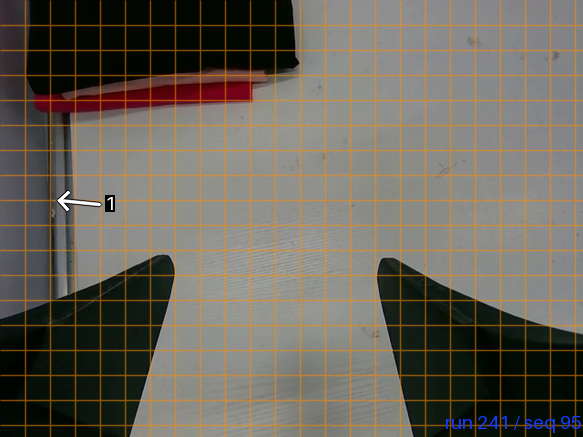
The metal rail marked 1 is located 0.356m from the end effector's fingertips.
